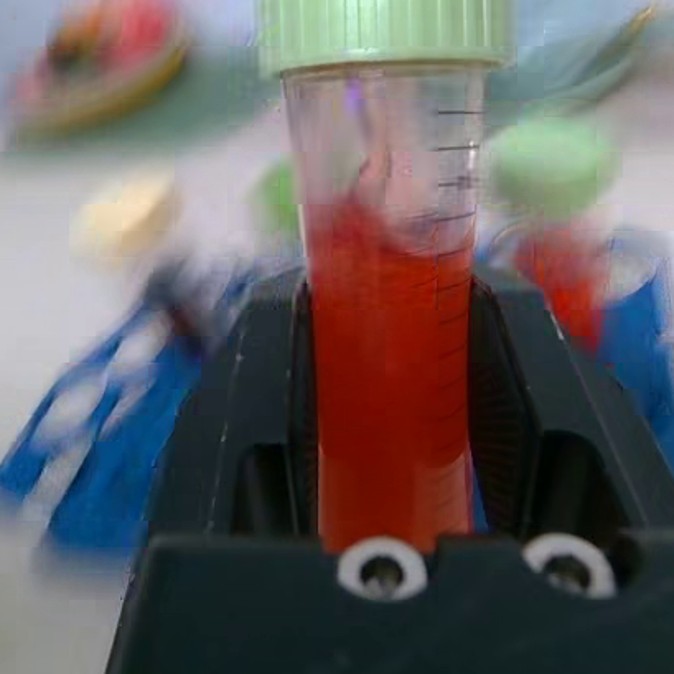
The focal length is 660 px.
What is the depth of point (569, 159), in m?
0.169
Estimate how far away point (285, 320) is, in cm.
8.1
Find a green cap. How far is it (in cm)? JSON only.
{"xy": [378, 7], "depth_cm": 6.9}
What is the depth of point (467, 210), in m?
0.083
